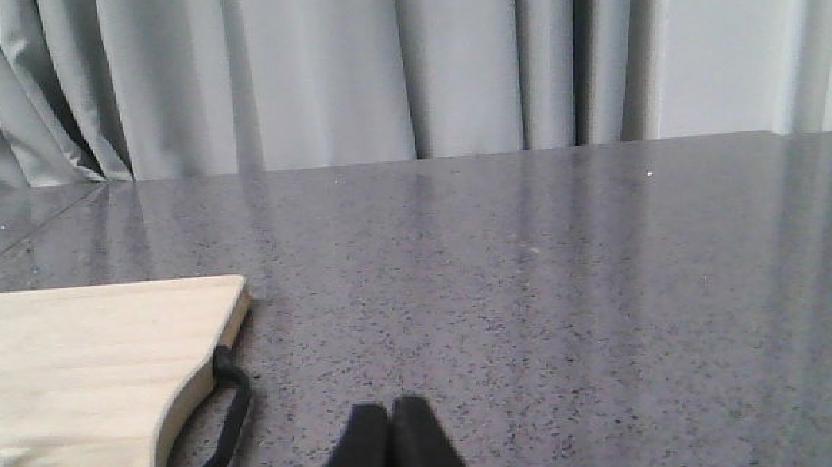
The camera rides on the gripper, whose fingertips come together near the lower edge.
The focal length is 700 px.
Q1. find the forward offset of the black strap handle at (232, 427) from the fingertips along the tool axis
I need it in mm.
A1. 140 mm

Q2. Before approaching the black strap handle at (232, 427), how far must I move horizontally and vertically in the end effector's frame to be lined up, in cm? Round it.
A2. left 6 cm, down 9 cm

